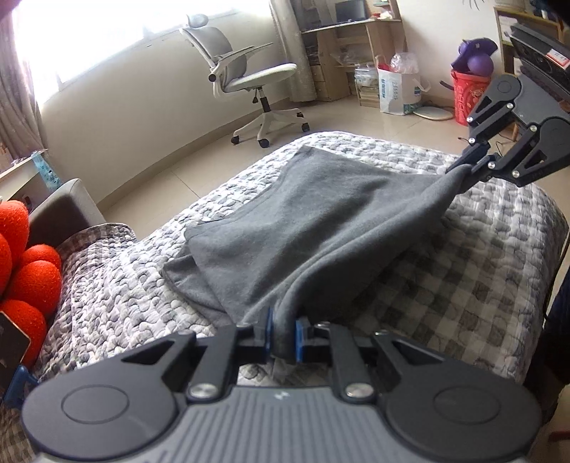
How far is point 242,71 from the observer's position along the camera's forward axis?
1607 mm

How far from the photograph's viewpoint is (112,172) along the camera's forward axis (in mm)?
1708

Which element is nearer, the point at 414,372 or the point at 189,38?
the point at 414,372

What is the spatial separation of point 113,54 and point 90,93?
34.2cm

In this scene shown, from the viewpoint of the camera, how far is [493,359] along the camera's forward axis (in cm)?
14.7

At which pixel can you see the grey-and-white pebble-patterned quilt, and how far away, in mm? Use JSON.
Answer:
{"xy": [481, 285], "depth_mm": 194}

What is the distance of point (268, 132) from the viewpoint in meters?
1.74

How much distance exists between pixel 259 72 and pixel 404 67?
95.6cm

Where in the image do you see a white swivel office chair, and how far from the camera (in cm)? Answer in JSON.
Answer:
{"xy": [246, 78], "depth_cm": 144.1}

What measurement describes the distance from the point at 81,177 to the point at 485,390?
2.27m

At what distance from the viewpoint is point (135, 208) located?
1.60 m

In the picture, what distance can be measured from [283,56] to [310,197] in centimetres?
231.5

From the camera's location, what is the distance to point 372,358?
87 mm

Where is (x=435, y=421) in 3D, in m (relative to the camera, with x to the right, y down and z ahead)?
(0.034, 0.038, 0.043)

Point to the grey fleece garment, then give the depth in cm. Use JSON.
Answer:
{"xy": [321, 228], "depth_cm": 27.3}

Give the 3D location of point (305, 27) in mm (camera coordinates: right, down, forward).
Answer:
(220, -2004, 1761)

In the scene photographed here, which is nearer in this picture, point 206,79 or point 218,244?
point 218,244

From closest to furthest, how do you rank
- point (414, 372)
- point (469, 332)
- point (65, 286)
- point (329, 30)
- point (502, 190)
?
1. point (414, 372)
2. point (469, 332)
3. point (502, 190)
4. point (65, 286)
5. point (329, 30)

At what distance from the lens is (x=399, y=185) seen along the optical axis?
0.30m

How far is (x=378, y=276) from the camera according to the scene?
23.5 centimetres
